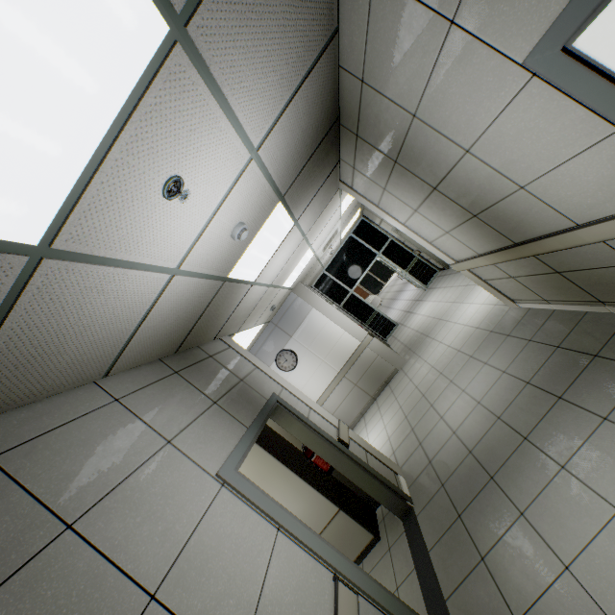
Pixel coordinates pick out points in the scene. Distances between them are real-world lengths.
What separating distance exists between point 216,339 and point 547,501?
12.8 ft

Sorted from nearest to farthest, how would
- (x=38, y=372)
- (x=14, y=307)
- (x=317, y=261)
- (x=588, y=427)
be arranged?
(x=14, y=307)
(x=38, y=372)
(x=588, y=427)
(x=317, y=261)

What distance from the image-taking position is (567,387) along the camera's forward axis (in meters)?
2.90

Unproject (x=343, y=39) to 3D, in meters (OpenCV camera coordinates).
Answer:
(0.25, -1.86, 2.14)

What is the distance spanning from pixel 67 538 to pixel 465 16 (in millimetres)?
3032

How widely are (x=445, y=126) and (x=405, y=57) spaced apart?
0.56m

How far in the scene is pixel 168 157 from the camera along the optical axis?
148 centimetres

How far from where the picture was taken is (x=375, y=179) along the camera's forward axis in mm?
3887

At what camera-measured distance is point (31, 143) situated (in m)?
0.96

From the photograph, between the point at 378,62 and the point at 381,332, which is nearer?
the point at 378,62

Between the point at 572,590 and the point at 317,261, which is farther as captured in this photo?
the point at 317,261

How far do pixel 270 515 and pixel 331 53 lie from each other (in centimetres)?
327

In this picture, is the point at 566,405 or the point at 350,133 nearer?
the point at 566,405

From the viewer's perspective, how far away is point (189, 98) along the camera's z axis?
4.50 ft

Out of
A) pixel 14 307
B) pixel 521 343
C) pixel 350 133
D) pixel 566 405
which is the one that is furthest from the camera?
pixel 521 343

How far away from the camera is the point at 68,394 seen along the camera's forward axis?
78.9 inches

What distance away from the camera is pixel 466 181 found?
2674 mm

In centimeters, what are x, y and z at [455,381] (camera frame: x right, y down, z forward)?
(231, 115, 482)

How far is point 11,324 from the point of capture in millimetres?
1318

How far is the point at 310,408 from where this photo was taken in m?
4.42

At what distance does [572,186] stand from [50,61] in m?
2.69

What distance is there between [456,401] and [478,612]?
97.0 inches

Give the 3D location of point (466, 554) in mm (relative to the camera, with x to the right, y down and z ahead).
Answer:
(1393, 2167, 2693)
